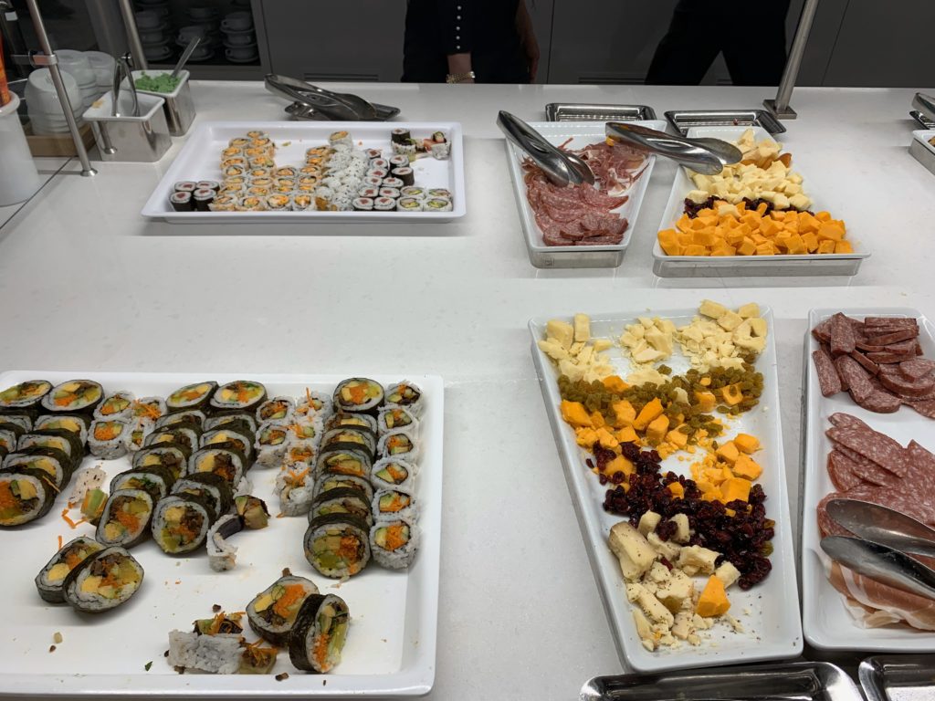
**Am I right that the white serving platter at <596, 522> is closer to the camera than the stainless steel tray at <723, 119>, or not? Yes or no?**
Yes.

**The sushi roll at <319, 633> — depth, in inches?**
32.3

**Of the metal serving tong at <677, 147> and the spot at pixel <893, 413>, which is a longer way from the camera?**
metal serving tong at <677, 147>

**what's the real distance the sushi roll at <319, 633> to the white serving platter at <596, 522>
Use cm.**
28.5

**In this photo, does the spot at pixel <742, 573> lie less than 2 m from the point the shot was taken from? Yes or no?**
Yes.

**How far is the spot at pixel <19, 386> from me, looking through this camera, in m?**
1.034

